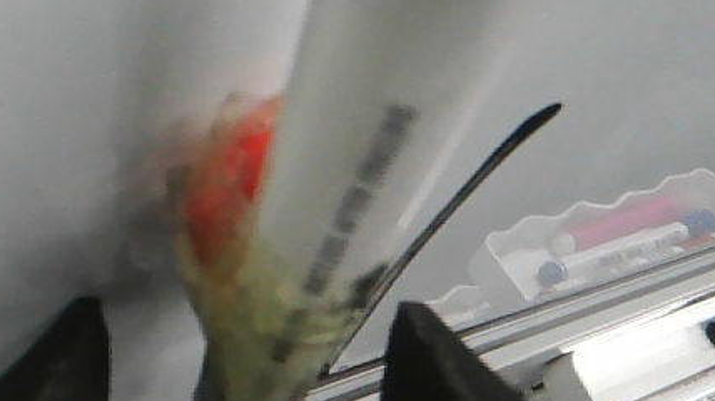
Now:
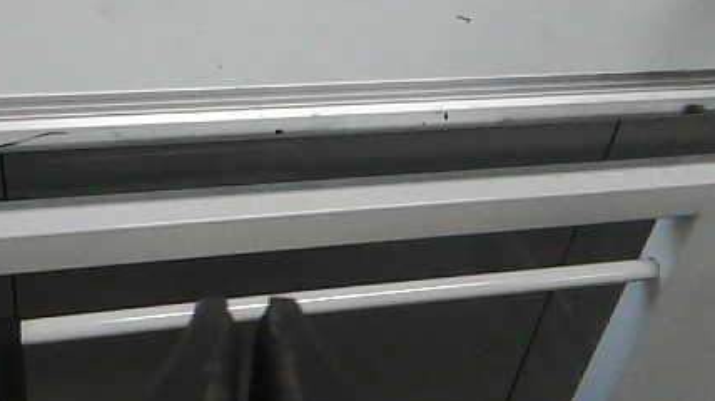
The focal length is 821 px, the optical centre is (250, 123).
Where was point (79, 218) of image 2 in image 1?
out of view
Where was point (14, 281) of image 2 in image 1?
out of view
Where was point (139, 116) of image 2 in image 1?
out of view
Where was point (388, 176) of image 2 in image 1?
out of view
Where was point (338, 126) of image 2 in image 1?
out of view
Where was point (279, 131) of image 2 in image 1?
out of view
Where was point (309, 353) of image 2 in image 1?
on the gripper
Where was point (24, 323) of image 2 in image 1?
out of view
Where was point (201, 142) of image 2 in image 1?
out of view
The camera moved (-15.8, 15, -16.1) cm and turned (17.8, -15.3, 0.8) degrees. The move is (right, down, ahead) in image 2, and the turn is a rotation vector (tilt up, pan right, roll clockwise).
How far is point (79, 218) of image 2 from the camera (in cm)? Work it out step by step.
Same point in image 1: out of view, so can't triangulate
Depth ≈ 29.7 cm
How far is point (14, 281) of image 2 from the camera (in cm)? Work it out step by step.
Same point in image 1: out of view, so can't triangulate
Depth ≈ 31.3 cm
